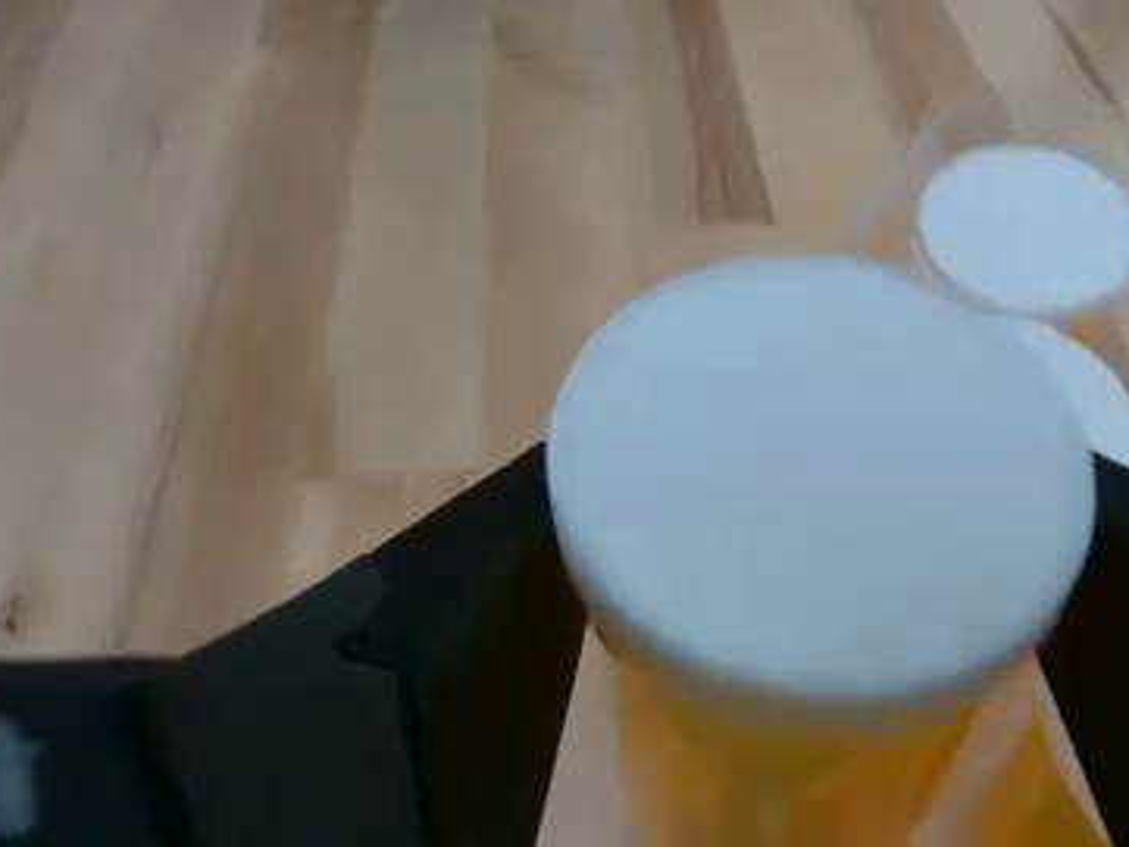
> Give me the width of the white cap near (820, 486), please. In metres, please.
Approx. 0.043 meters.
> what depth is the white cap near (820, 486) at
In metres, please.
Approx. 0.079 meters.
